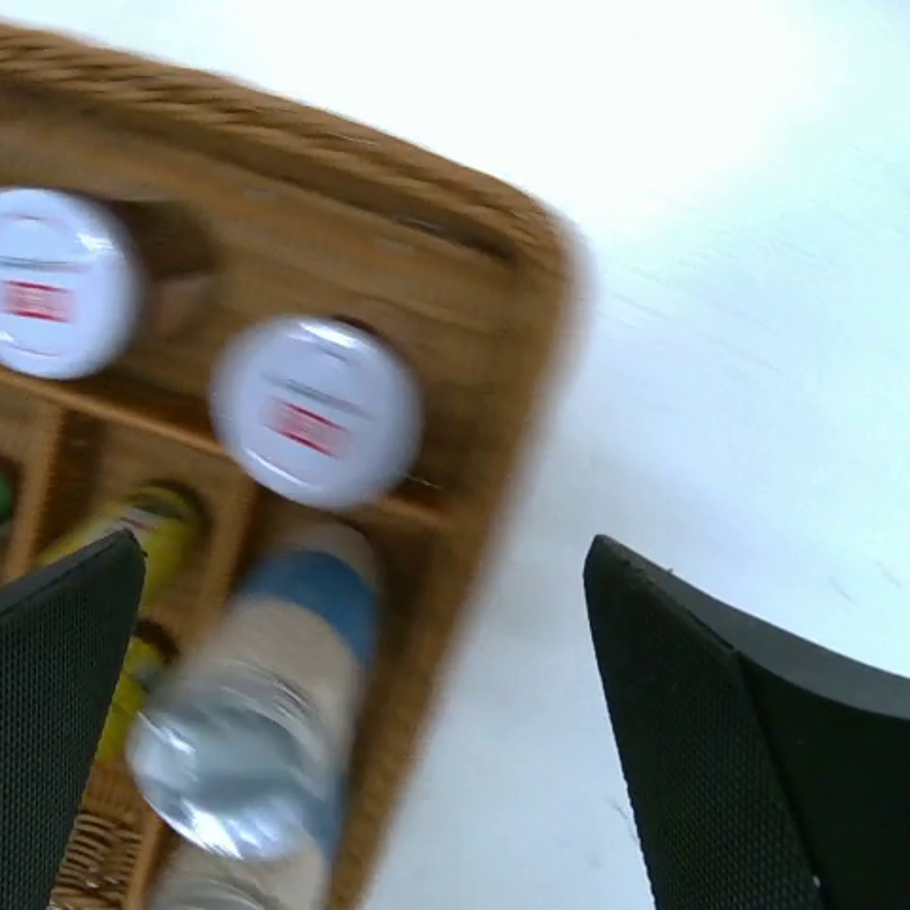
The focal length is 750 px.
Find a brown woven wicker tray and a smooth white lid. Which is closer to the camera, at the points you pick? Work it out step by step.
Brown woven wicker tray: at (327, 217), depth ≈ 31.7 cm
Smooth white lid: at (40, 279), depth ≈ 23.8 cm
Compare the depths: 23.8 < 31.7
Answer: smooth white lid
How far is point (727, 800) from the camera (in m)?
0.087
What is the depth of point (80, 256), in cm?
23.5
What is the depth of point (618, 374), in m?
0.330
